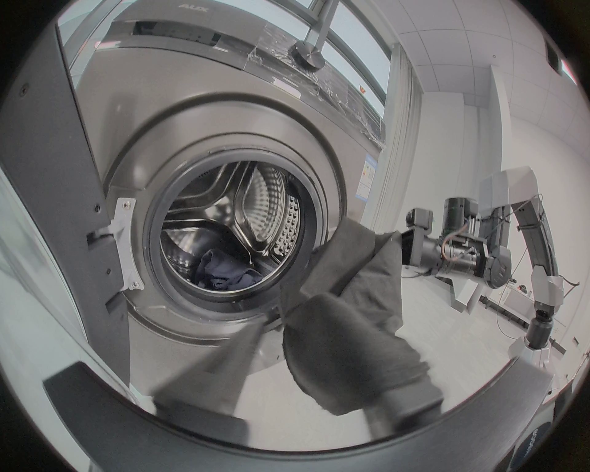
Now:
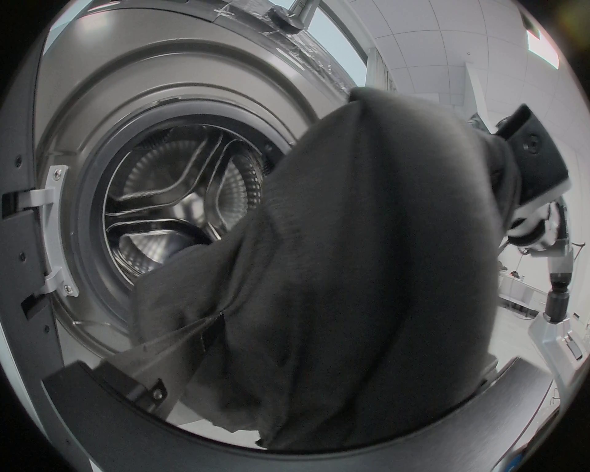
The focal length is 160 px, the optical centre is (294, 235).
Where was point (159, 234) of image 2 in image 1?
[192, 231]
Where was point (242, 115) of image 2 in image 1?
[274, 159]
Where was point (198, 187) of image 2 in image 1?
[226, 192]
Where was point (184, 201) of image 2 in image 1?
[214, 204]
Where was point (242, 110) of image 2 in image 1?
[274, 155]
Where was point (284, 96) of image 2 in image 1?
[306, 135]
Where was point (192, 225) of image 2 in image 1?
[220, 224]
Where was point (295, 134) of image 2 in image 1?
[314, 166]
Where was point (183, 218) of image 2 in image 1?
[213, 217]
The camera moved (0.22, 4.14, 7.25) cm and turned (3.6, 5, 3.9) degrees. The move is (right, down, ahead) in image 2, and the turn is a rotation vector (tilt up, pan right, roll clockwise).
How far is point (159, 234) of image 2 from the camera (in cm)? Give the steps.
Match in image 1: (192, 231)
Lens distortion: too large to triangulate
Depth ≈ 34.3 cm
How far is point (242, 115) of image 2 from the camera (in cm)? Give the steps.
Match in image 1: (274, 159)
Lens distortion: too large to triangulate
Depth ≈ 14.9 cm
